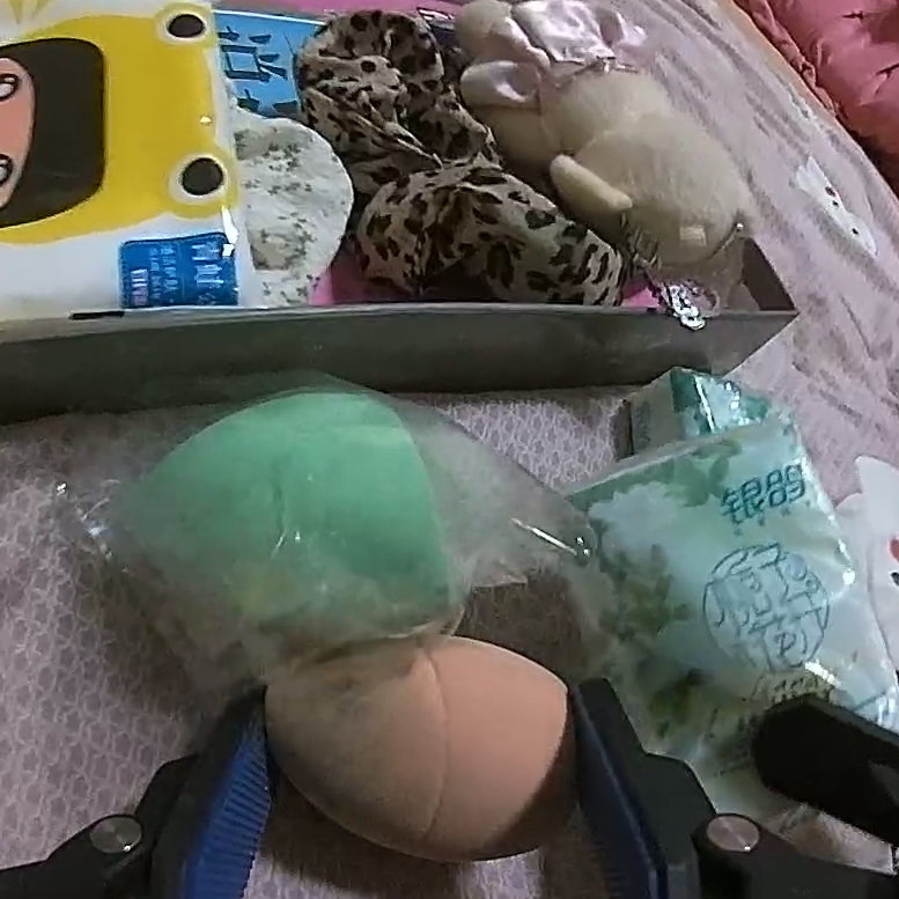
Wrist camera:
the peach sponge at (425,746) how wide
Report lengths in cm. About 4.6 cm.
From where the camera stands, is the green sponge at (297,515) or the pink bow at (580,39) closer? The green sponge.
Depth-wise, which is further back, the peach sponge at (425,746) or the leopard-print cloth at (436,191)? The leopard-print cloth.
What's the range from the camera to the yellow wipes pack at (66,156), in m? About 0.111 m.
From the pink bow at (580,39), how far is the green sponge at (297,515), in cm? About 15.8 cm.
